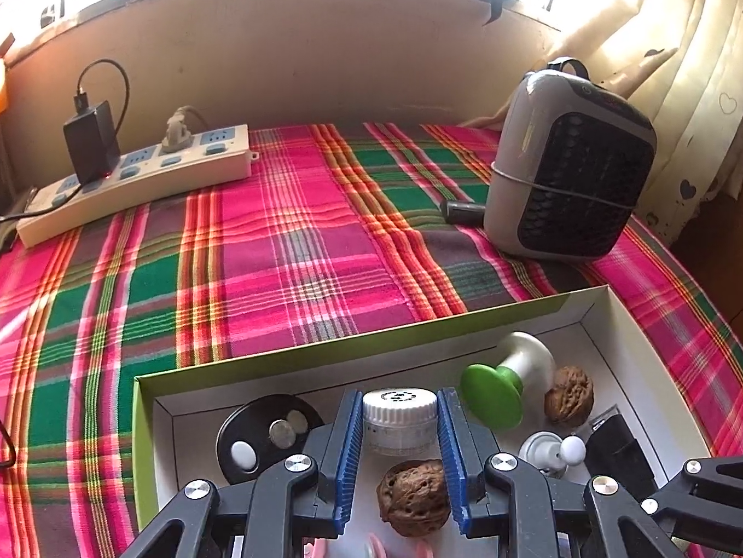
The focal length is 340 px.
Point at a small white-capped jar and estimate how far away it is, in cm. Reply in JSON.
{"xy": [400, 424], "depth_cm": 10.6}
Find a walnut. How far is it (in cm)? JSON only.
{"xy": [414, 498], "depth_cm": 9.7}
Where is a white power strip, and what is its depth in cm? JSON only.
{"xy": [135, 180], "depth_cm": 19.6}
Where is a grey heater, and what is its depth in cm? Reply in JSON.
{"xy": [567, 169], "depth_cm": 17.0}
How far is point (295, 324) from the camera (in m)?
0.164
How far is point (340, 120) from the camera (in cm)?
36.3
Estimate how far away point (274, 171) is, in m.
0.263
